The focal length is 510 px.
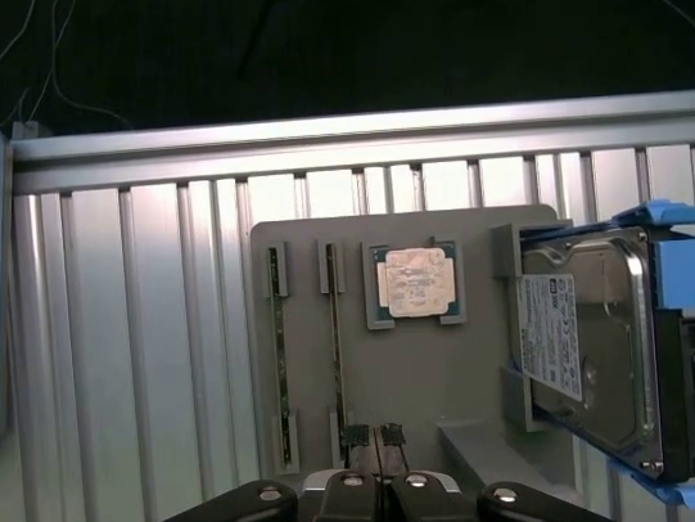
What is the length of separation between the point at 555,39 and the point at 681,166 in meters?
1.01

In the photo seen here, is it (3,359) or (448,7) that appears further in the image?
(448,7)

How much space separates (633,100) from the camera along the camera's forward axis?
0.36 meters

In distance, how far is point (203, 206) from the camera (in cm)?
34.5

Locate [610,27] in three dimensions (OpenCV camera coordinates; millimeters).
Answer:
(639, -566, 1234)

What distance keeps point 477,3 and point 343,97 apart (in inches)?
15.62

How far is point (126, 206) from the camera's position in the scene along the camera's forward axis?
0.34m

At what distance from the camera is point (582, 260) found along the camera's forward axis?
236mm

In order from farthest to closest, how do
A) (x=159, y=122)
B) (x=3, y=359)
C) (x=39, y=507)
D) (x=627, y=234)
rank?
(x=159, y=122), (x=39, y=507), (x=3, y=359), (x=627, y=234)

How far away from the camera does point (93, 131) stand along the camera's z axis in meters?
1.17

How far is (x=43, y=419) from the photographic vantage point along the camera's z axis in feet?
1.09

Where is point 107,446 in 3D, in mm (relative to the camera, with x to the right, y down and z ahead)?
(-162, 125, 334)

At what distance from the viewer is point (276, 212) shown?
1.133 ft

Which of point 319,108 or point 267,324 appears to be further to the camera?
point 319,108

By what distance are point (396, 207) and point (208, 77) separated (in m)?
0.98

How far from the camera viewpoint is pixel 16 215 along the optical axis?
0.34 meters

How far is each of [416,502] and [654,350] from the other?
0.14m

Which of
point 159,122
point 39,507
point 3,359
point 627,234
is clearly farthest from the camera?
point 159,122

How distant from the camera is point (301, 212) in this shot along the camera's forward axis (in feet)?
1.14

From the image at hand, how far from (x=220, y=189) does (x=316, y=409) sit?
16.2cm

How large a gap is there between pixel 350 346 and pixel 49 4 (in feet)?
4.27

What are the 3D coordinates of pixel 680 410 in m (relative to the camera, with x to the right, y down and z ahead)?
(0.128, 0.058, 0.194)

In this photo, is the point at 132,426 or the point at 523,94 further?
the point at 523,94
